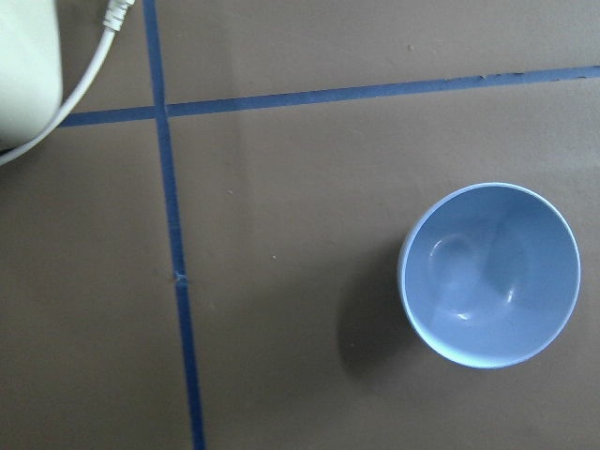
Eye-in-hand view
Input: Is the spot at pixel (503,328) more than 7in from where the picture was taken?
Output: Yes.
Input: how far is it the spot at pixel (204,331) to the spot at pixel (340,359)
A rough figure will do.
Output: 4in.
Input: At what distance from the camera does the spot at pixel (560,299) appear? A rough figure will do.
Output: 13in.
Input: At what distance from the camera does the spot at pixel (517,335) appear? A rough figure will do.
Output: 13in.
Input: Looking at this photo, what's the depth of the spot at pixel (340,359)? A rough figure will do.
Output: 14in.
